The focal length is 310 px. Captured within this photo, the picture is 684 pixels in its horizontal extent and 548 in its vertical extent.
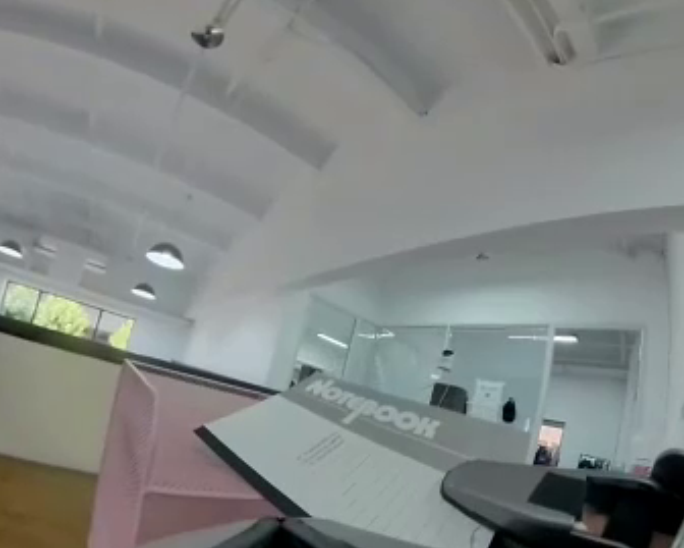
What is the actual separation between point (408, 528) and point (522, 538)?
5.5 cm

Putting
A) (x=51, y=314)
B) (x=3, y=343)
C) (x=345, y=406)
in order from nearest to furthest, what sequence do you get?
1. (x=345, y=406)
2. (x=3, y=343)
3. (x=51, y=314)

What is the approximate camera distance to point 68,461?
0.407 metres

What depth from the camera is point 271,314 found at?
383.9 centimetres

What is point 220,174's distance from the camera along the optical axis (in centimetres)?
407.4

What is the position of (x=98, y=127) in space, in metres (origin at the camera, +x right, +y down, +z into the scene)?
(-2.871, -2.071, 3.175)

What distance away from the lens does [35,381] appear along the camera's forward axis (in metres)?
0.416

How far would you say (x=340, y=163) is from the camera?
3.475 meters

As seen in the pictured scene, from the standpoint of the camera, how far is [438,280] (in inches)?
161.43

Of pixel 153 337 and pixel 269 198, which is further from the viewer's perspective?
pixel 153 337

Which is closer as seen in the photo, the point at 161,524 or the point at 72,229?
the point at 161,524

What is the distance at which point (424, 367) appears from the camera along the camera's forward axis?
389.1cm

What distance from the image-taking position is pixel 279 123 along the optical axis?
330.7 cm

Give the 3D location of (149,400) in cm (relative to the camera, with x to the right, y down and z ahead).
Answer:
(-10.3, 6.3, 13.3)

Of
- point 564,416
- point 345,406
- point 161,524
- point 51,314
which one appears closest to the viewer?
point 161,524

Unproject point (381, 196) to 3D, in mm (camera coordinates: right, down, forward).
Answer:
(336, -652, 2707)

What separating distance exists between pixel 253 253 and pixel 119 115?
98.33 inches

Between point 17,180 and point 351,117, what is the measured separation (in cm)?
513.9

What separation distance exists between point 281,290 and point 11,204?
5.367 metres

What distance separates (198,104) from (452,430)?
3.821 metres

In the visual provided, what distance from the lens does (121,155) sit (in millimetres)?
3583

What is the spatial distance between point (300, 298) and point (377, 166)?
1802 millimetres
